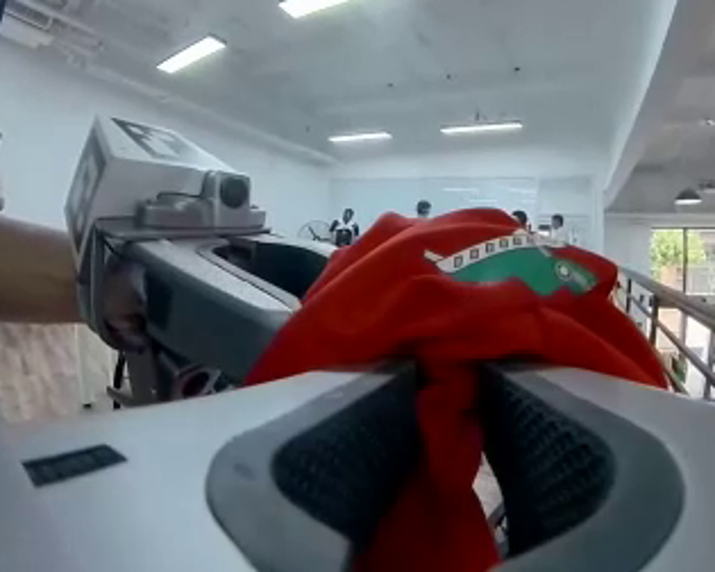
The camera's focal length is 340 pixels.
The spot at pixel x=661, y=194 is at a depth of 15 ft.
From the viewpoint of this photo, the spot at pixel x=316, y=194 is 22 ft away.
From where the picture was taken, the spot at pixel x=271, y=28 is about 12 ft away.
